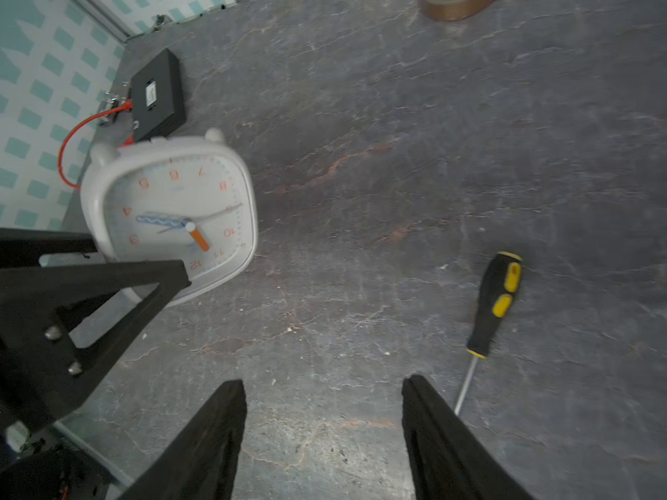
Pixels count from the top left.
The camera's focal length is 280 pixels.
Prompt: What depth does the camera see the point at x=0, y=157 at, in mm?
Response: 500 mm

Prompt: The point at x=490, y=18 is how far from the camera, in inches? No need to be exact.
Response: 12 in

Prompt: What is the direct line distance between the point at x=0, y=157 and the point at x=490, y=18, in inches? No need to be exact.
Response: 33 in

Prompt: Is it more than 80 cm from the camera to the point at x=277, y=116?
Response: No

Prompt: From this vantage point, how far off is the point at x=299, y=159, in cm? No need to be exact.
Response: 37 cm

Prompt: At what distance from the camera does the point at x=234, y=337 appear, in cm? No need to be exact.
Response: 34 cm

